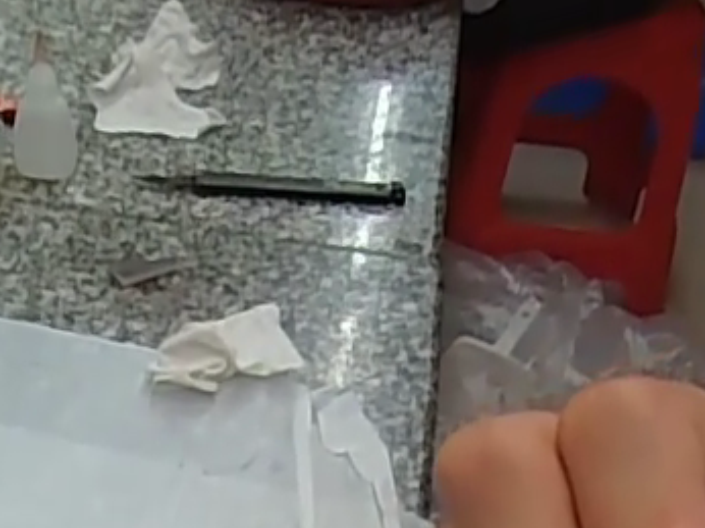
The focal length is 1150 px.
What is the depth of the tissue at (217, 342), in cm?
54.2
